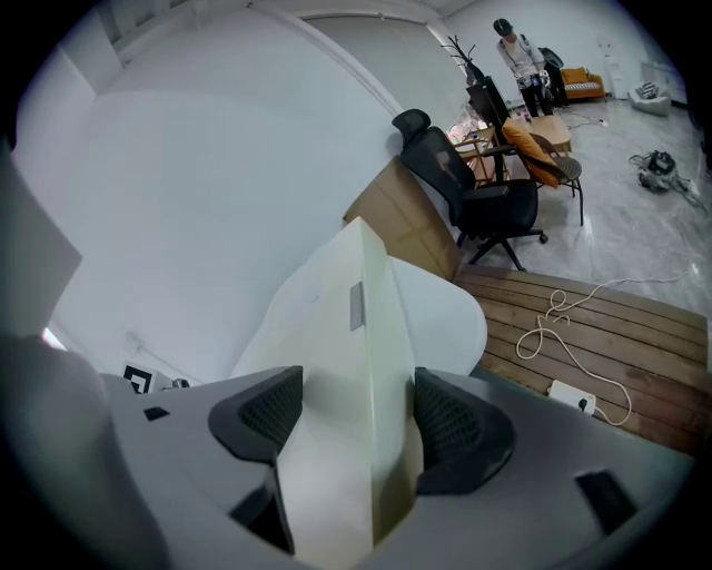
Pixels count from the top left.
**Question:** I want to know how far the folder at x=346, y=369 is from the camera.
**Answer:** around 8.2 cm

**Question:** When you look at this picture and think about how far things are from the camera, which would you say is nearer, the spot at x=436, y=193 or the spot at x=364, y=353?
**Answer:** the spot at x=364, y=353

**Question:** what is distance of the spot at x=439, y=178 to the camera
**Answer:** around 85.5 cm

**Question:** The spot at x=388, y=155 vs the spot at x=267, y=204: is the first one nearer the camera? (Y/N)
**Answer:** N

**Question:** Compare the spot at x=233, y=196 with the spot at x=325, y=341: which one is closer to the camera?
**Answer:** the spot at x=325, y=341

